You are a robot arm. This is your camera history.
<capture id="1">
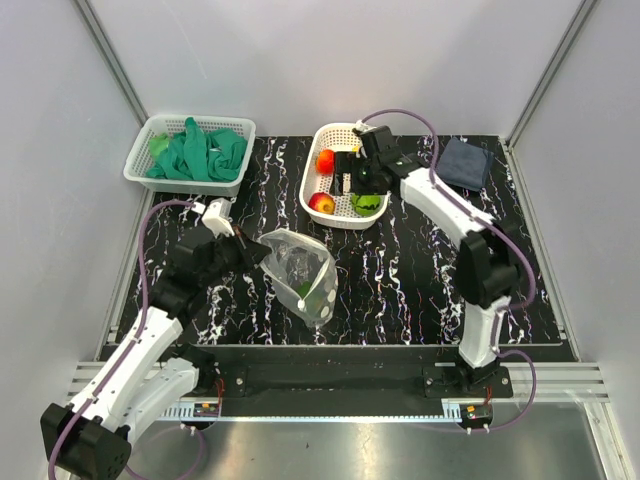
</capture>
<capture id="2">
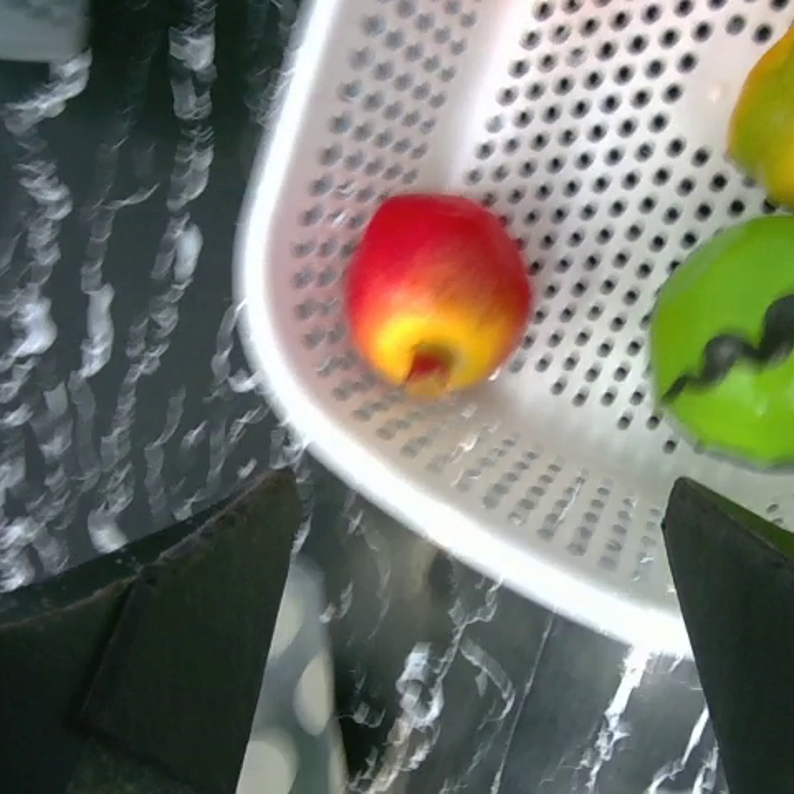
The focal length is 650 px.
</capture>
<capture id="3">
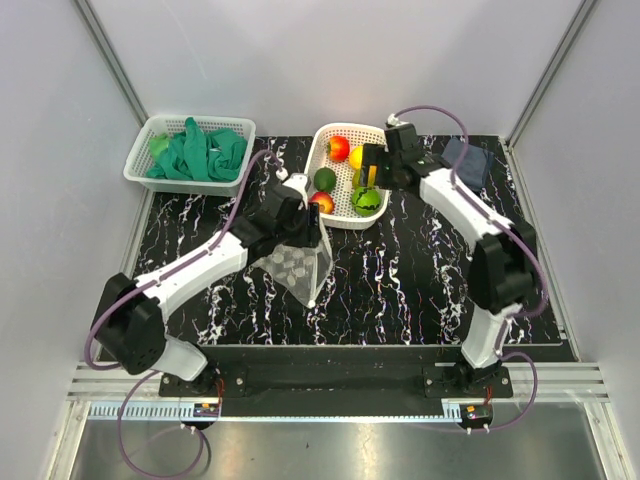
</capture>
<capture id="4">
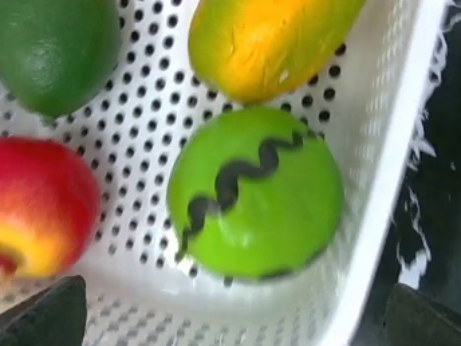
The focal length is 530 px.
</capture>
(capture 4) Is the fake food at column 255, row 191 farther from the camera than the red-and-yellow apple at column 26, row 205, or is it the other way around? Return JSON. {"estimate": "red-and-yellow apple"}
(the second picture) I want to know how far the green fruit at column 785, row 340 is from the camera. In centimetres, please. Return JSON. {"estimate_cm": 17.8}
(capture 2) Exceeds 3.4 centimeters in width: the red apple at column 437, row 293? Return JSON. {"estimate": true}
